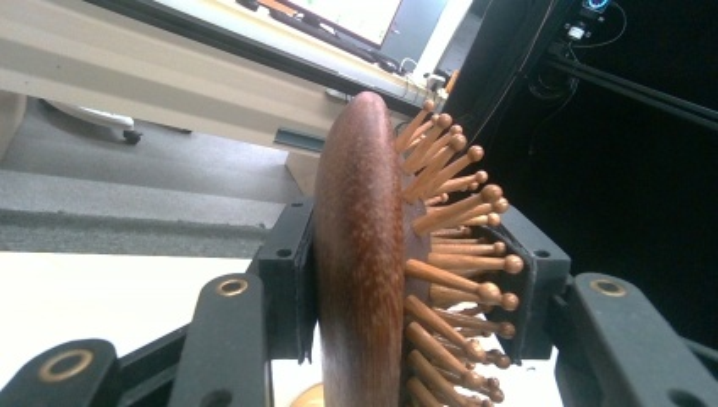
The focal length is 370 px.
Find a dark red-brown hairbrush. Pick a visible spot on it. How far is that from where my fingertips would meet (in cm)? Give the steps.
Where the fingertips would meet: pixel (390, 228), depth ≈ 11.4 cm
Dark red-brown hairbrush: pixel (359, 255), depth ≈ 7.0 cm
Ahead = object depth - fingertip depth = 7.0 - 11.4 = -4.4 cm
Right of the fingertips ≈ -1.0 cm
Down from the fingertips ≈ 0.2 cm
Straight-line distance = √(ahead² + right² + down²) = √((-4.4)² + (-1.0)² + 0.2²) = 4.5 cm
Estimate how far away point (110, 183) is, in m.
1.321
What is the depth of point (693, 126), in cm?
94.0
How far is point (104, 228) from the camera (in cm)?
114.4
